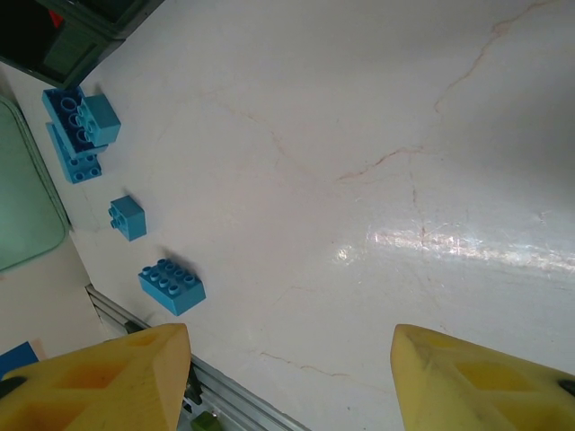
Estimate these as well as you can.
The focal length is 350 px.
(1) Width of the blue lego at (166, 282) please. (in inches) Leave out the unit.
Solution: 1.4
(2) I'm curious how wide the blue brick at (96, 116) is. (in inches) Leave out the unit.
Solution: 1.1
(3) How far is the blue lego at (166, 282) from where the picture was taken? (in inches) Leave out the unit.
Solution: 12.4
